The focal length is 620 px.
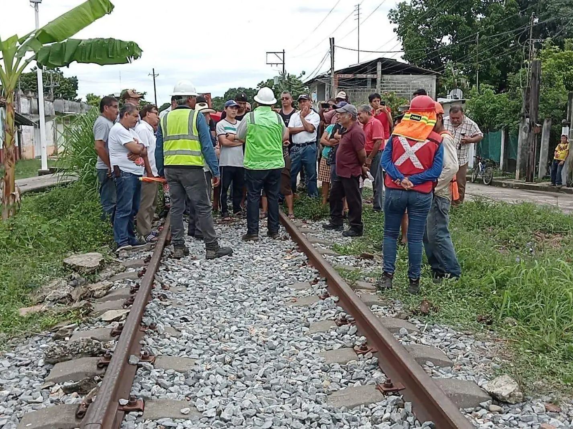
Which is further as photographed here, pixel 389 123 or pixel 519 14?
pixel 519 14

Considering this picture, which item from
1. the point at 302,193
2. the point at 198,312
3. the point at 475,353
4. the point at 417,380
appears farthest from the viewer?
the point at 302,193

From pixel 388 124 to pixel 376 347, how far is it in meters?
6.72

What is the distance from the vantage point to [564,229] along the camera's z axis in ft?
29.5

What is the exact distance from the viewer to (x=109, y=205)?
8.72 meters

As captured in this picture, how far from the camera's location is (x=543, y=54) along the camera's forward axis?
28.8m

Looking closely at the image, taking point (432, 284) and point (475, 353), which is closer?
point (475, 353)

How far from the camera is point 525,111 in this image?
2353 centimetres

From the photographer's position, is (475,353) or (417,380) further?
(475,353)

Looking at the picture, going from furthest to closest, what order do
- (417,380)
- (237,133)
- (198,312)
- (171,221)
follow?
(237,133) > (171,221) > (198,312) > (417,380)

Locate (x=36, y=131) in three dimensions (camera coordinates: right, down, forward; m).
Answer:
(-16.75, -5.56, 41.55)

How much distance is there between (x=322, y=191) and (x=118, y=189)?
4019mm

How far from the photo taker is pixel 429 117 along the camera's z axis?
218 inches

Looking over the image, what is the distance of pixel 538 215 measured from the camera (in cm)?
976

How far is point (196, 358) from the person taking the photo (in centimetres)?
442

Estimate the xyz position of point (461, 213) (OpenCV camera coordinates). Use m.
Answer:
(2.88, -0.01, 10.08)

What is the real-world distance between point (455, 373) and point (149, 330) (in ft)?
7.65

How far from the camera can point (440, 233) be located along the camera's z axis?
617 cm

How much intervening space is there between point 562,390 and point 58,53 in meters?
8.09

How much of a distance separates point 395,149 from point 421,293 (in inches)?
54.1

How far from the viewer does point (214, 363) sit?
14.1 ft

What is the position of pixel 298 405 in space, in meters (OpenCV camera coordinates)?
(0.07, 1.14, 3.67)

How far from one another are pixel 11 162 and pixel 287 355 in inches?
252
